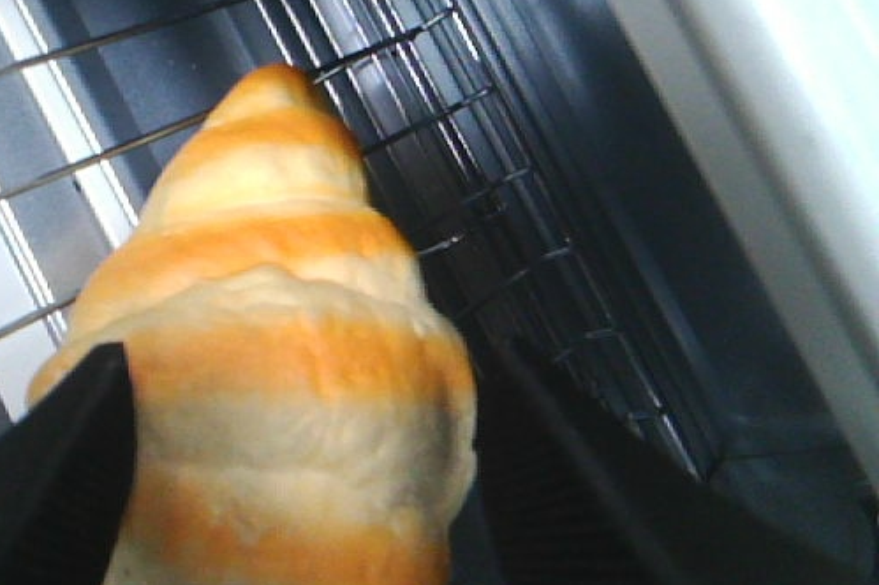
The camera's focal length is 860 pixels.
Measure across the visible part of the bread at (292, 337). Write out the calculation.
Physical size ≈ 6.9 cm
Edges: (67, 337), (458, 337)
Size in the image = 458 - 67 = 391 px
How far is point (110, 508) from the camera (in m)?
0.103
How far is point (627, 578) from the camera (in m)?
0.074
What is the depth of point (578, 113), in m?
0.319
